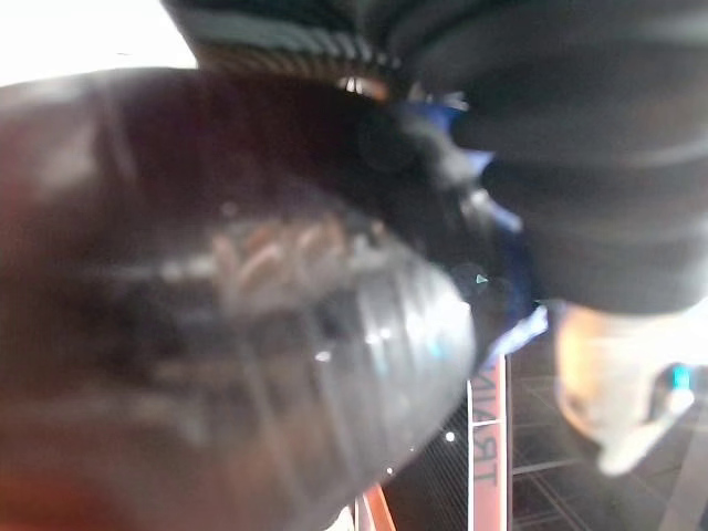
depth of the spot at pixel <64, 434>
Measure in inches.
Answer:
~4.0 inches
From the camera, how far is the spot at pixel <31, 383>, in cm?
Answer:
~9.9 centimeters
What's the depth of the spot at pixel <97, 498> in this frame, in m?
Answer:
~0.106 meters
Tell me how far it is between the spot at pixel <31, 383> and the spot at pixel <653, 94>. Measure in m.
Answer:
~0.178 meters
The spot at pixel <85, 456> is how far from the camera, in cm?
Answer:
~10.4 centimeters
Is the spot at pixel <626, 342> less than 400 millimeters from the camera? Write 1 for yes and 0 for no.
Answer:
1
